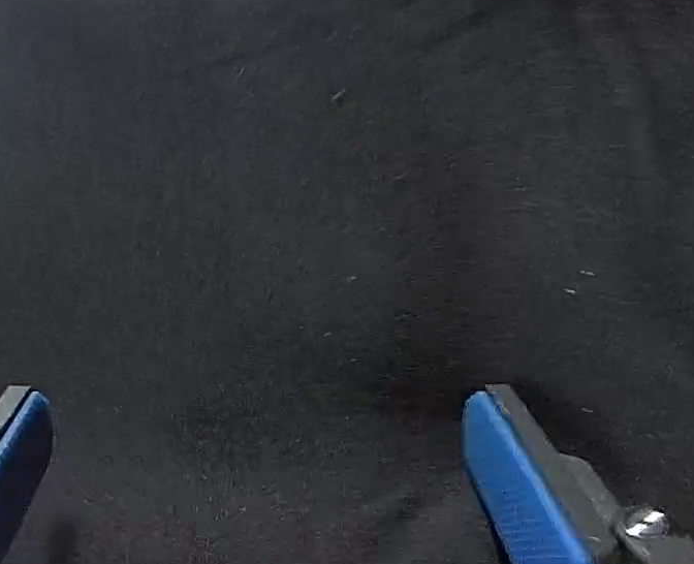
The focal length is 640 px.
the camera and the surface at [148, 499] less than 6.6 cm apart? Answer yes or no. No.
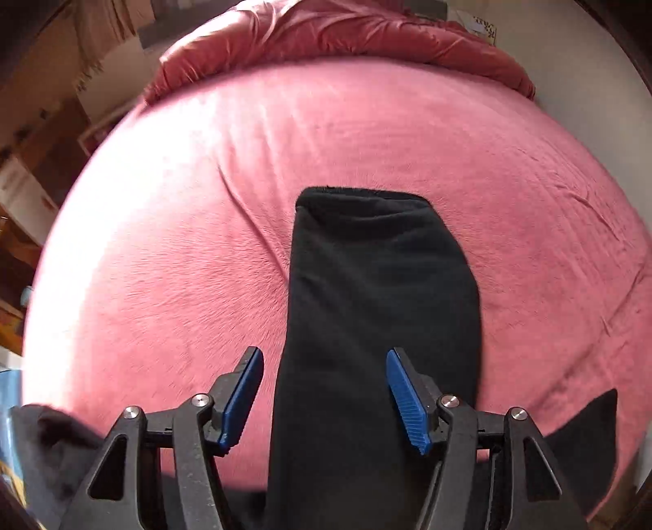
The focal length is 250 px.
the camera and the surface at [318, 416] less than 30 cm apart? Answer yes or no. Yes.
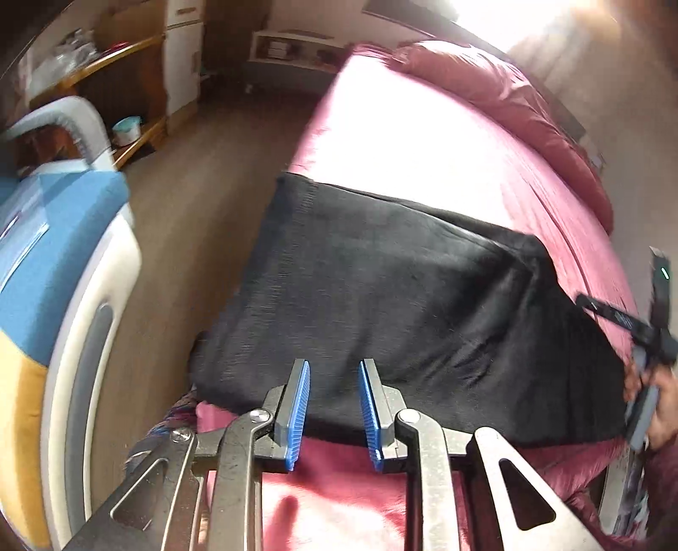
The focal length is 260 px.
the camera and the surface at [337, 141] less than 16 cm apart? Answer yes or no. No.
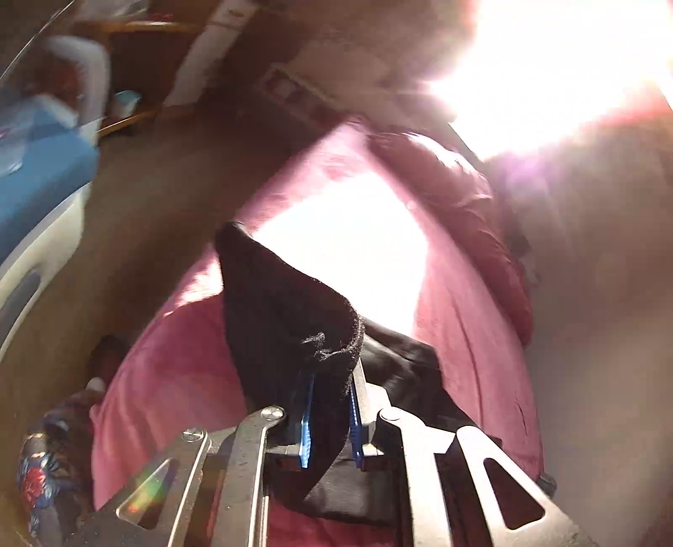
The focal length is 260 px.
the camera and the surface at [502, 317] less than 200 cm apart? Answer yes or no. Yes.
